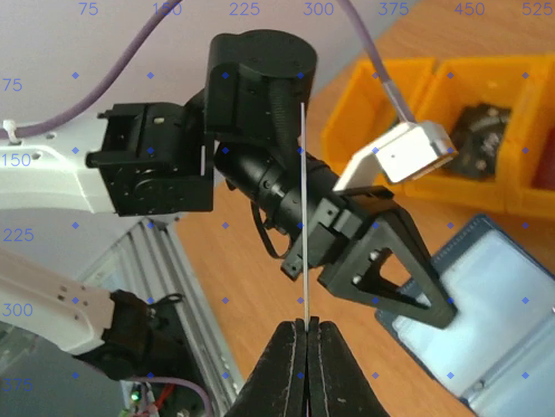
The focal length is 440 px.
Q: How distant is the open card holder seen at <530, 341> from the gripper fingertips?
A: Approx. 215mm.
